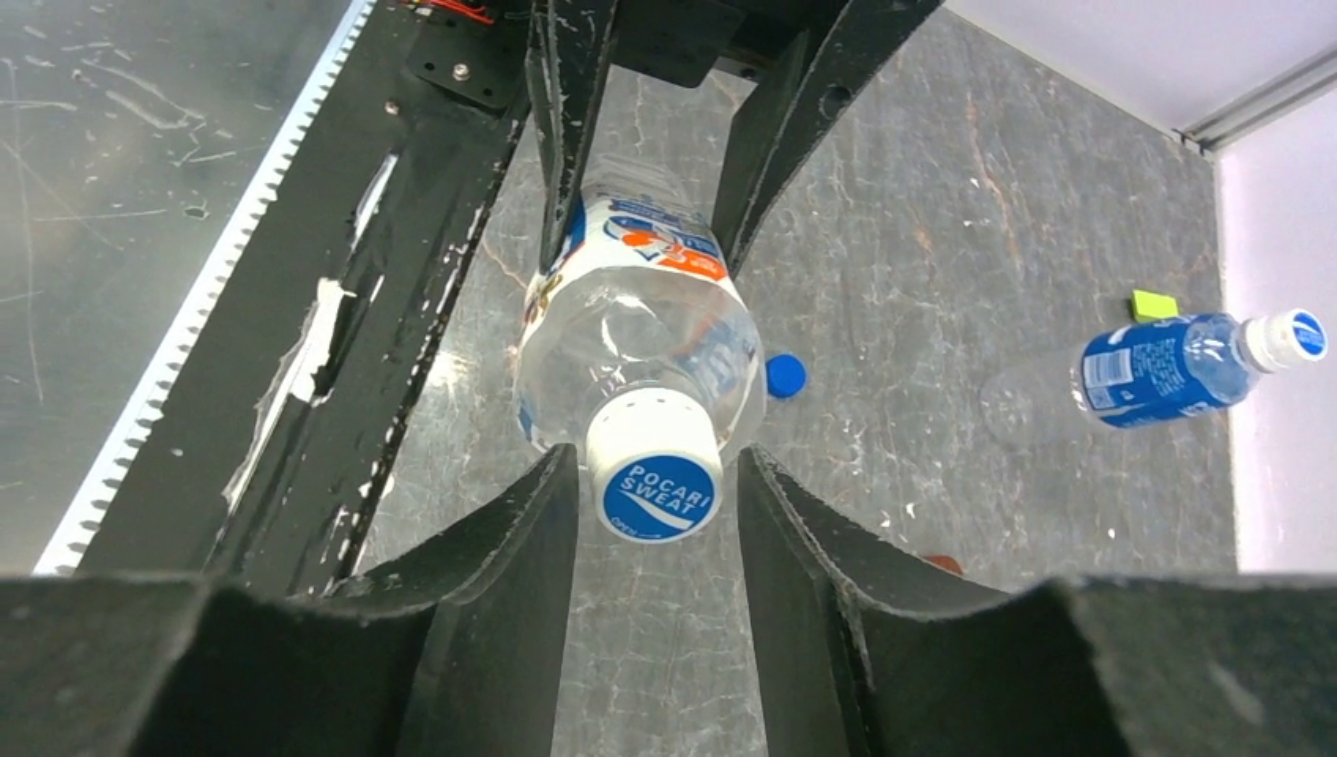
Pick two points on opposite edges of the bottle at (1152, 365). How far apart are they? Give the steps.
Actual size: about 6.1 cm
Endpoints: (1144, 324), (1163, 420)
Size in pixels = sqrt((1163 - 1144)^2 + (420 - 324)^2) = 98 px
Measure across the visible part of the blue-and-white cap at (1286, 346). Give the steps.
Actual size: about 2.9 cm
Endpoints: (1279, 314), (1291, 366)
Size in pixels = sqrt((1291 - 1279)^2 + (366 - 314)^2) = 53 px
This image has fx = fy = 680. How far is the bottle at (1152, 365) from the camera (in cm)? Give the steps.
Distance from the camera = focal length * actual size / size in pixels = 680 * 6.1 / 98 = 42.3 cm
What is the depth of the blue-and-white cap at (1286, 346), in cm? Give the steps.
Distance from the camera = focal length * actual size / size in pixels = 680 * 2.9 / 53 = 37.2 cm
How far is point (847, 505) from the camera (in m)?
0.481
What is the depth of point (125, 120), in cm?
38.3
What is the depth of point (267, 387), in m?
0.373
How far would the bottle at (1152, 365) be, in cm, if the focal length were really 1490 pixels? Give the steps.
Distance from the camera = focal length * actual size / size in pixels = 1490 * 6.1 / 98 = 92.7 cm
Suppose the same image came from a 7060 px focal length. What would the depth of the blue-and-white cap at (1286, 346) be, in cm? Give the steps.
Distance from the camera = focal length * actual size / size in pixels = 7060 * 2.9 / 53 = 386.3 cm
